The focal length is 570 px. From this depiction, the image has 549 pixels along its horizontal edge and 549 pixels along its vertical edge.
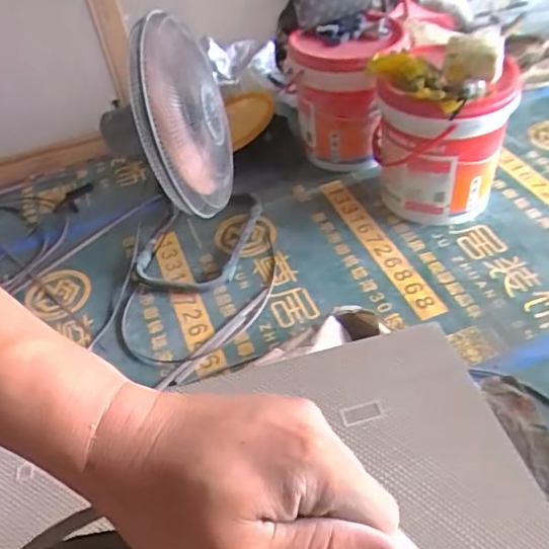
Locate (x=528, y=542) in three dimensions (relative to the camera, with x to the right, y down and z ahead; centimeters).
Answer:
(24.9, 26.2, 55.6)

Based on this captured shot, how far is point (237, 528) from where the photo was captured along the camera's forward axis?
19.8cm

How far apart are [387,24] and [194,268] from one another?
897mm

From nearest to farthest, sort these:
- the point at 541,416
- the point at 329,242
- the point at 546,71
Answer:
the point at 541,416, the point at 329,242, the point at 546,71

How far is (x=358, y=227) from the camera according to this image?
150.7 cm

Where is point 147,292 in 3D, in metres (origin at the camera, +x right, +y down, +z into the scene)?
(-0.305, 0.043, 1.364)

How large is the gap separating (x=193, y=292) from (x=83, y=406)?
1125mm

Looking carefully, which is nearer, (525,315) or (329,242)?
(525,315)

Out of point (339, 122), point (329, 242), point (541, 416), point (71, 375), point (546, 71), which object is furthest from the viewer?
point (546, 71)

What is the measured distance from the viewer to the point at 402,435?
662 mm

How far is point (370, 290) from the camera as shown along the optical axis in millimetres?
1332

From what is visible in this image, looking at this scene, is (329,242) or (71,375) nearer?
(71,375)

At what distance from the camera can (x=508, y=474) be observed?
59.8cm

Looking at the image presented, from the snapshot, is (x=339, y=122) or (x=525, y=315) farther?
(x=339, y=122)

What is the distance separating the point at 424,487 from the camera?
61.3cm

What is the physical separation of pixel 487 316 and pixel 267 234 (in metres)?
0.570

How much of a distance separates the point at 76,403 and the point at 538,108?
7.216 ft

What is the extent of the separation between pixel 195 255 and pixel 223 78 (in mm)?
749

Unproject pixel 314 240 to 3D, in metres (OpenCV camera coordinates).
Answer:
(0.104, -0.088, 1.472)

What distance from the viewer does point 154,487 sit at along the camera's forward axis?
0.208 meters

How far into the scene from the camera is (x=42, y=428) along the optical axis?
21.6 centimetres

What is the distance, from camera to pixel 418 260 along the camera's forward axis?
1403mm

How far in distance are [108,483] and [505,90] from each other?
54.79 inches
